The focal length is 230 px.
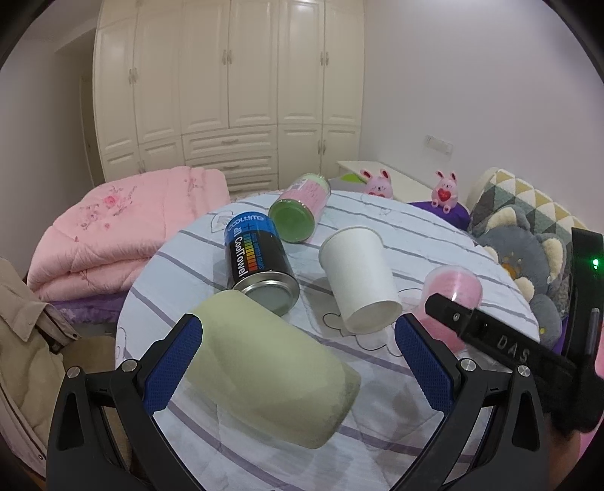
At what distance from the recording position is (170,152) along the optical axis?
1.56 meters

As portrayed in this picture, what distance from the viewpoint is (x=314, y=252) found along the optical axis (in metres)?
0.30

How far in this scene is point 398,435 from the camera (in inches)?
4.55

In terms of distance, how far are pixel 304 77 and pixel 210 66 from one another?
761mm

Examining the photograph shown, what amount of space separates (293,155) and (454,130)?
4.303 feet

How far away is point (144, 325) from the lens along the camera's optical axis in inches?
7.56

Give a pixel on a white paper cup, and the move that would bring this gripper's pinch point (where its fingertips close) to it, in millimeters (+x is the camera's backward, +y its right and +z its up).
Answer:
(359, 280), offset (-56, 52, 9)

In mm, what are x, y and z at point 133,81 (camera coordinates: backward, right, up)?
(-1110, -1270, 1298)

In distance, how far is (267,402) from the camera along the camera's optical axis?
0.10m

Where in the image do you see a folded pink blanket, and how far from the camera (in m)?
[113,234], 0.599 m

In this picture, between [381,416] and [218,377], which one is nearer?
[218,377]

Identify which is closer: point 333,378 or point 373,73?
point 333,378

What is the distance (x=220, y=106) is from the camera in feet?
4.91

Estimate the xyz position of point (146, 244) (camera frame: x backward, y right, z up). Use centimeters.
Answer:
(-62.0, -46.9, 1.2)

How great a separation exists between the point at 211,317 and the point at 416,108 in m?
1.67

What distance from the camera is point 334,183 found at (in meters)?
1.35

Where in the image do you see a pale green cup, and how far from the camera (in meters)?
(272, 374), 0.106 meters

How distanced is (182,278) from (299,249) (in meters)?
0.15

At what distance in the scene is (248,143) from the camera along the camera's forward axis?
1.73m

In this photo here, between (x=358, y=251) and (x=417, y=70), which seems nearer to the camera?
(x=358, y=251)
